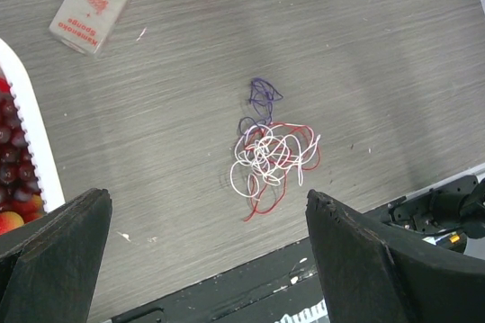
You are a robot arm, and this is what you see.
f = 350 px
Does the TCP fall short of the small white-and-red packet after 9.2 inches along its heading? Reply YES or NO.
YES
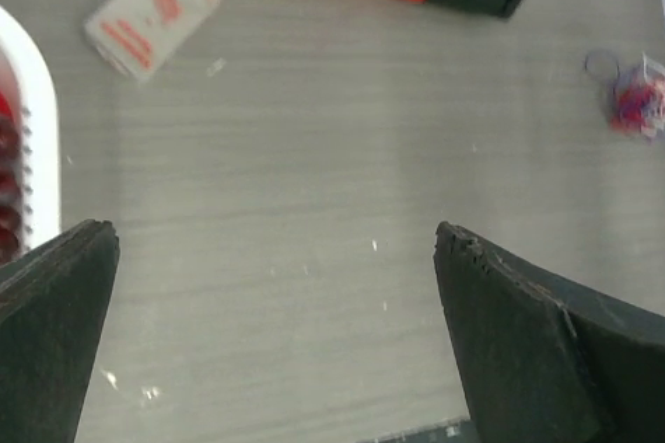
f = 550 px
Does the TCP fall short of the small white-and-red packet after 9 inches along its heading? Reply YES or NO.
YES
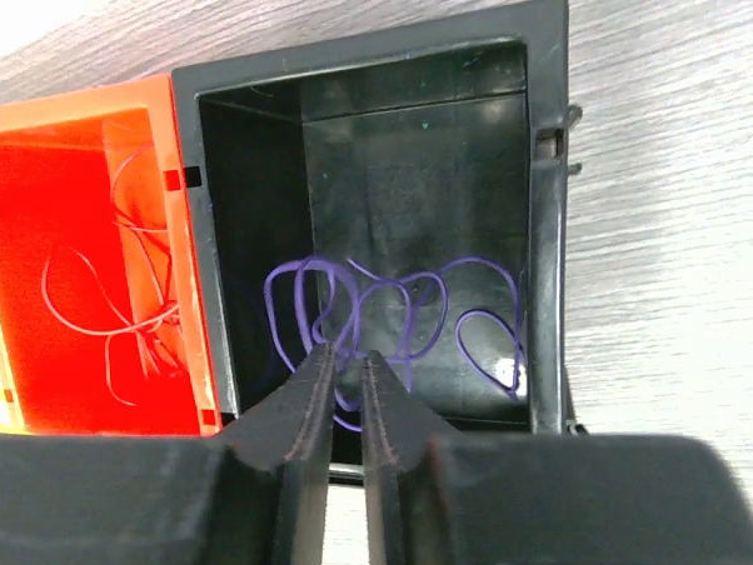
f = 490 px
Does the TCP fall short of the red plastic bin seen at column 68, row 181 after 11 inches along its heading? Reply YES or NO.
NO
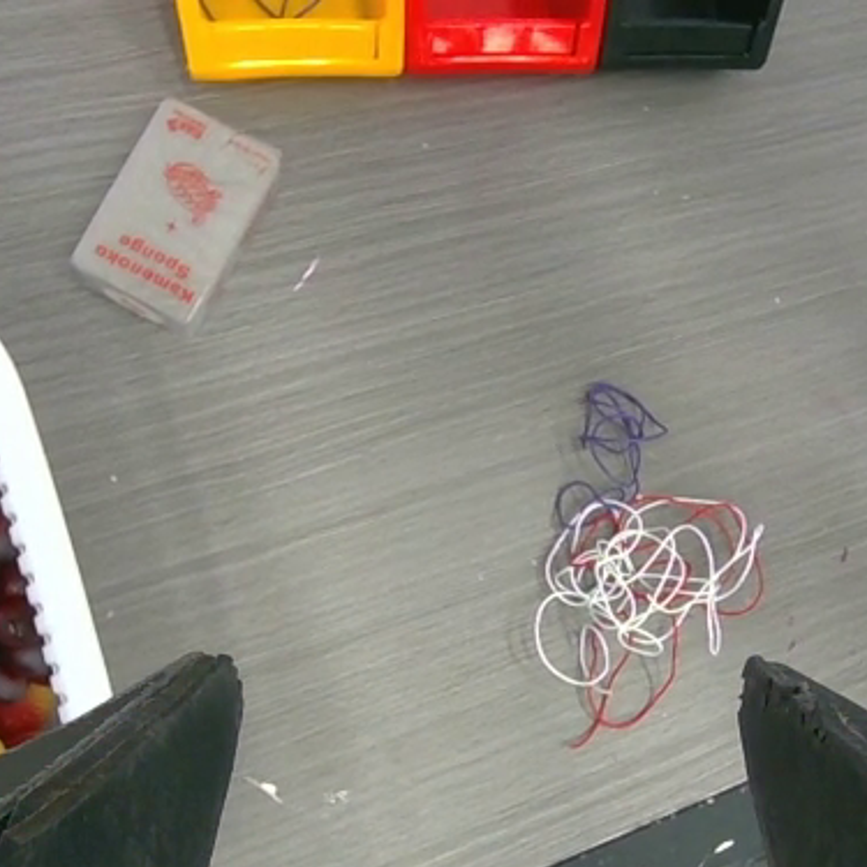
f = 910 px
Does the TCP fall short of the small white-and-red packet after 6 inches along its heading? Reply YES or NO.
YES
